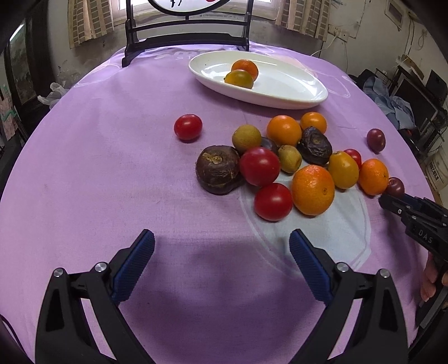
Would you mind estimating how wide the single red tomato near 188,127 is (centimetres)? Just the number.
3.0
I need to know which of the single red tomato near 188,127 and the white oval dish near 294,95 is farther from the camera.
white oval dish
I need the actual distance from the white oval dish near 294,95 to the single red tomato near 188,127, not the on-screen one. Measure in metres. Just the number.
0.213
